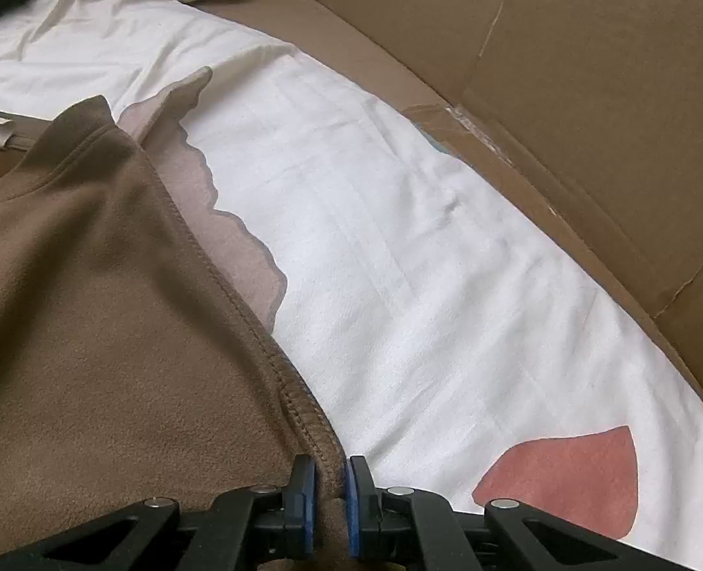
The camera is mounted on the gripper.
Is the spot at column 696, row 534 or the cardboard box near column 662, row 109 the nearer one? the spot at column 696, row 534
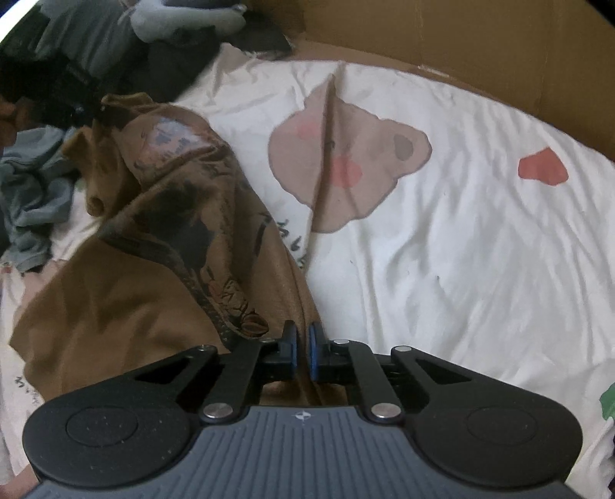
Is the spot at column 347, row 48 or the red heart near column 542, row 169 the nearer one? the red heart near column 542, row 169
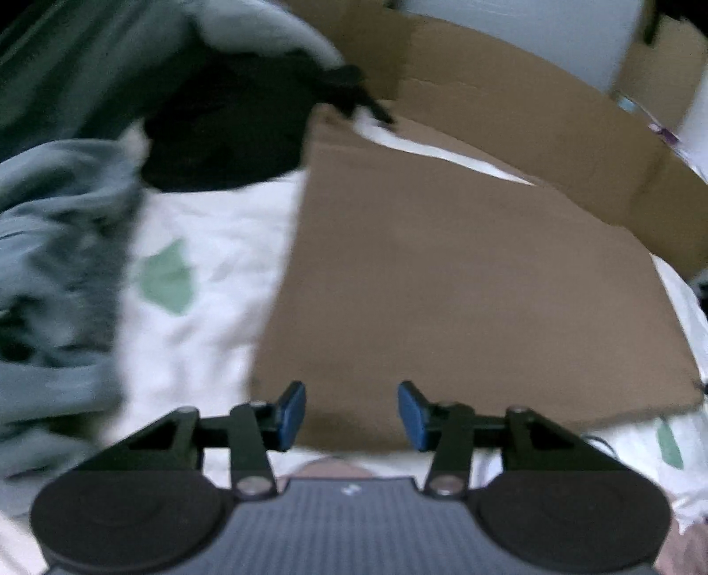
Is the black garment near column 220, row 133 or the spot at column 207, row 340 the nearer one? the spot at column 207, row 340
